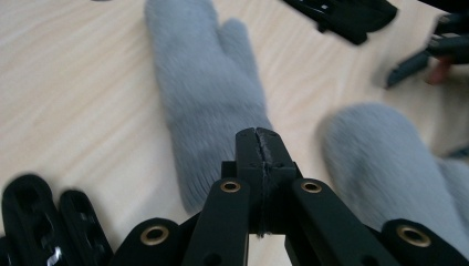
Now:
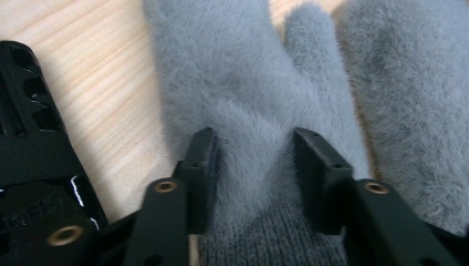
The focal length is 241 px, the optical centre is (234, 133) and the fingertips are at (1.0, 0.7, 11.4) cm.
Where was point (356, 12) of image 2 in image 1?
[336, 139]
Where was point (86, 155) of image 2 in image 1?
out of view
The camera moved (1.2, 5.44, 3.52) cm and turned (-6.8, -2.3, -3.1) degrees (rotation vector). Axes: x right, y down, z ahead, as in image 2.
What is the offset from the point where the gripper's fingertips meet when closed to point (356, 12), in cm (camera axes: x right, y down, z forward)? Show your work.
In image 1: (336, 139)
Lens distortion: small
With the camera's turn undone = (336, 139) rotated by (6.8, 2.3, 3.1) degrees = (348, 116)
Disparity in y = 116 - 12 = 104 px
Pixels from centre = 116 - 133 = -17 px
Depth = (focal length * move down - pixels from centre * move ahead) / disparity = (241 * 5.44 - (-17) * 3.52) / 104 = (1311.04 - (-59.84)) / 104 = 1370.88 / 104 = 13.2 cm
Right of the camera = (x - centre x) * depth / focal length = (356 - 234) * 13.2 / 241 = 6.7 cm
Down from the camera = (y - centre y) * depth / focal length = (12 - 133) * 13.2 / 241 = -6.6 cm
From the fingertips = (right, down, depth) - fingertips = (6.7, -6.6, 13.2) - (1.0, 0.7, 11.4) = (5.7, -7.3, 1.8) cm
If I closed now, would that point be between the fingertips? no
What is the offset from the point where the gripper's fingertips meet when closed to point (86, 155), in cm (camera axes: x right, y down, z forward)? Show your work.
In image 1: out of view, so can't triangulate
Estimated depth ~ 12.0 cm
Right of the camera = (x - centre x) * depth / focal length = (86 - 234) * 12.0 / 241 = -7.4 cm
Down from the camera = (y - centre y) * depth / focal length = (155 - 133) * 12.0 / 241 = 1.1 cm
From the fingertips = (right, down, depth) - fingertips = (-7.4, 1.1, 12.0) - (1.0, 0.7, 11.4) = (-8.4, 0.4, 0.6) cm
If I closed now, would that point be between the fingertips? no
